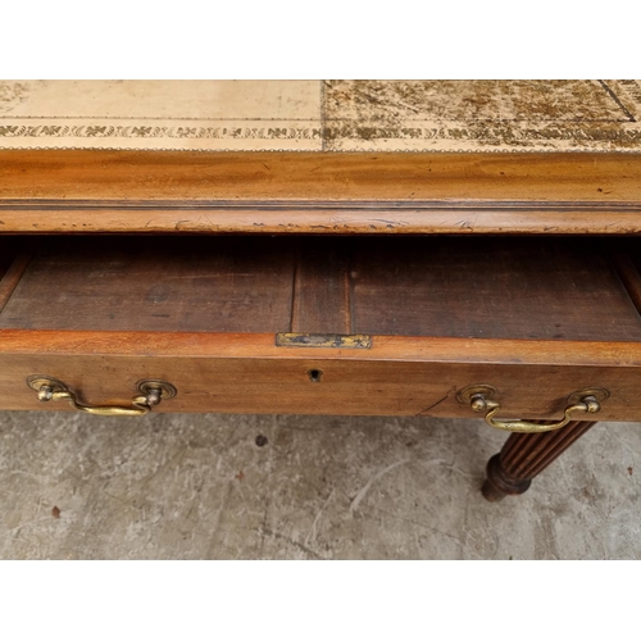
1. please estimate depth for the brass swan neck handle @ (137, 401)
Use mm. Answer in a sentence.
In this image, the depth of the brass swan neck handle @ (137, 401) is roughly 646 millimeters.
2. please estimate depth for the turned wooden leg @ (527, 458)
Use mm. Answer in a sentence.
In this image, the depth of the turned wooden leg @ (527, 458) is roughly 833 millimeters.
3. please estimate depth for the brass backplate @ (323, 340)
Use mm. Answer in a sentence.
In this image, the depth of the brass backplate @ (323, 340) is roughly 612 millimeters.
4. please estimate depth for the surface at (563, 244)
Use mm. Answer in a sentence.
In this image, the depth of the surface at (563, 244) is roughly 737 millimeters.
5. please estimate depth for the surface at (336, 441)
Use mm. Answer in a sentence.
In this image, the depth of the surface at (336, 441) is roughly 1013 millimeters.
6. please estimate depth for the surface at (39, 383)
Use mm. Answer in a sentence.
In this image, the depth of the surface at (39, 383) is roughly 644 millimeters.
